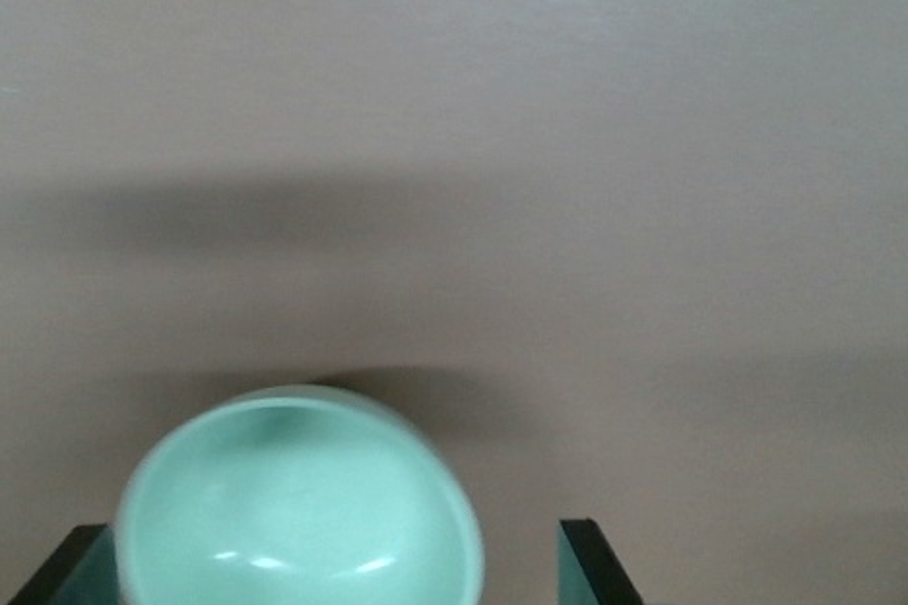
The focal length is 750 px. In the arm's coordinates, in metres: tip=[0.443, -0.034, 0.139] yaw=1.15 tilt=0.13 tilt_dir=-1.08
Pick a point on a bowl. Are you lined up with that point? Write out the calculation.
Bowl: at (301, 565)
Spot straight below the gripper: (388, 326)
Offset right in the picture ≈ -0.039 m
Offset up in the picture ≈ -0.109 m
Picture right, in the arm's axes = (cos(yaw), sin(yaw)) = (cos(1.15), sin(1.15)) = (0.408, 0.913)
Picture up, in the arm's axes = (-sin(yaw), cos(yaw)) = (-0.913, 0.408)
Move = offset right × picture right + offset up × picture up = -0.039 × (0.408, 0.913) + (-0.109) × (-0.913, 0.408) = (0.084, -0.080) m
Goal = tip + move = (0.443, -0.034) + (0.084, -0.080) = (0.527, -0.114) m
Length of the move = √(0.084² + (-0.080)²) = 0.116 m
Lined up (within 0.02 m)? 0.116 ≥ 0.02, so no
